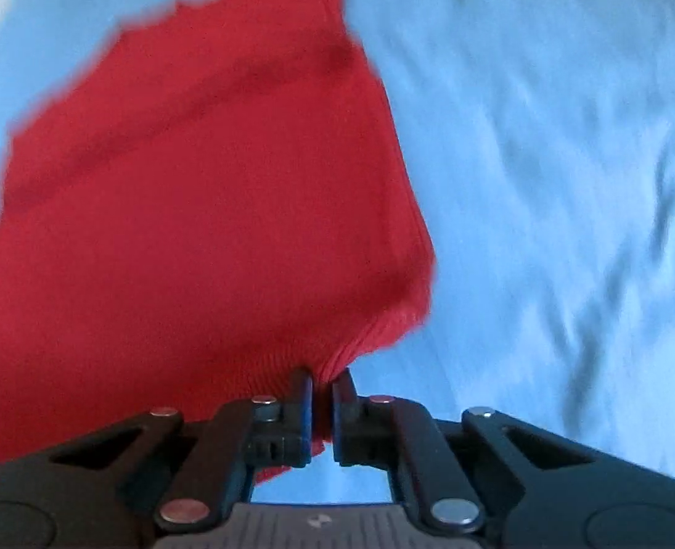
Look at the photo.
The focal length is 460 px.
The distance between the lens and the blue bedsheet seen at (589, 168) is 0.253 m.
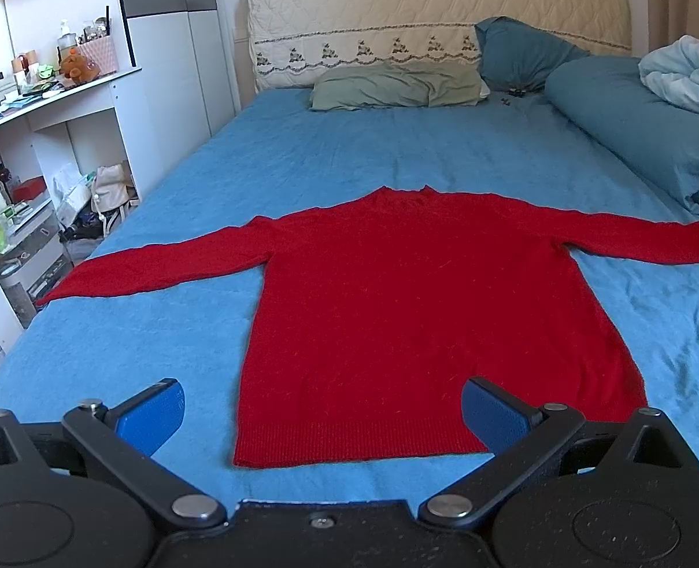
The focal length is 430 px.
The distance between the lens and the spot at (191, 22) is 1.437 m.
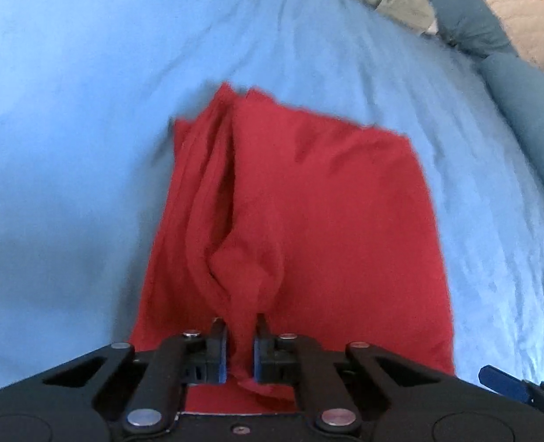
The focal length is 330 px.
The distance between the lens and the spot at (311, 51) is 0.424 m.
